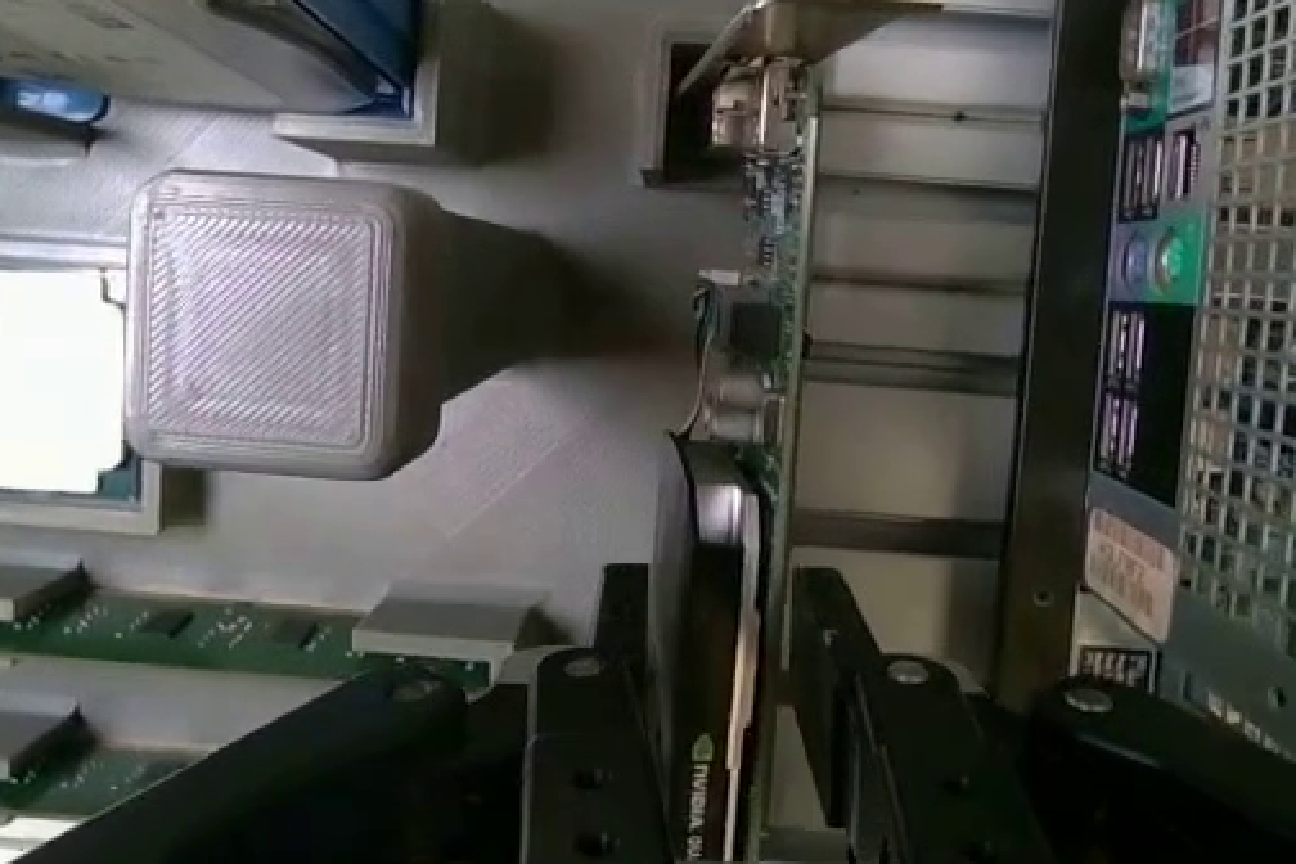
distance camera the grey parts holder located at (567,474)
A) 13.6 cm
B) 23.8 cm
B
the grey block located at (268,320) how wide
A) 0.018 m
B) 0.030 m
B
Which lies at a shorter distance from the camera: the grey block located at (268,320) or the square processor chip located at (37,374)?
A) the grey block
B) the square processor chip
A
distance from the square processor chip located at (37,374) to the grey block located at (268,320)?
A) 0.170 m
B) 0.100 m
A
